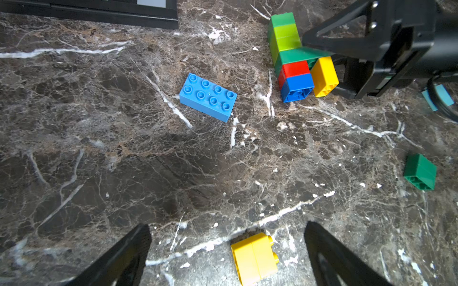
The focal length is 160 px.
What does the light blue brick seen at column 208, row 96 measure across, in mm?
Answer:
~37 mm
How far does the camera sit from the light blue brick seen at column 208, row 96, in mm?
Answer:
~192 mm
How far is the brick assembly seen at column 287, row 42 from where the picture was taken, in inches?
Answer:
~8.9 in
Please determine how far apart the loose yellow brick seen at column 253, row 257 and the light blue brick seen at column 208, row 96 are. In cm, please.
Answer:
~16.9 cm
